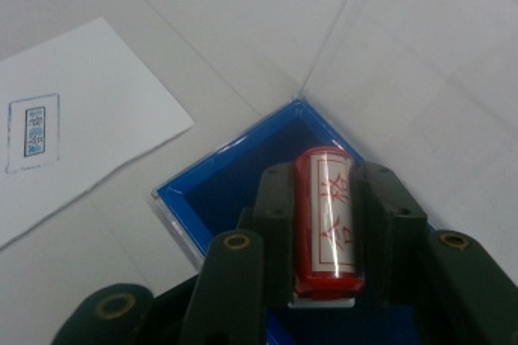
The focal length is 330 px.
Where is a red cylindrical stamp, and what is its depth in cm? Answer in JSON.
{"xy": [329, 280], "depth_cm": 8.2}
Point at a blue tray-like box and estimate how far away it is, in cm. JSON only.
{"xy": [204, 198], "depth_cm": 14.2}
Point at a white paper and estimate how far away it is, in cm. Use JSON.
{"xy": [77, 110], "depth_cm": 17.2}
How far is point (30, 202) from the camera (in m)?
0.149
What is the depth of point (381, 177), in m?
0.091
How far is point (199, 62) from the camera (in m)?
0.193
